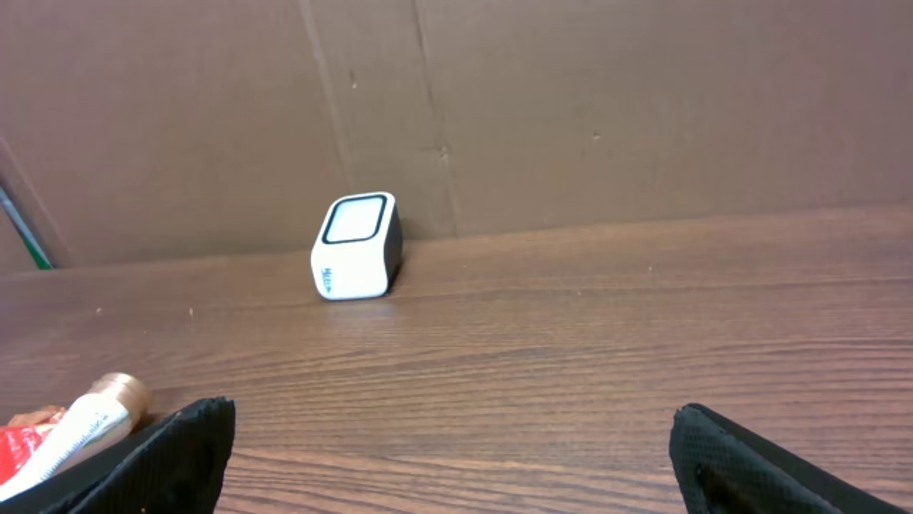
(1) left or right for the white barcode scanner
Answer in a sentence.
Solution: Compared with the jaws, the white barcode scanner is off to the left.
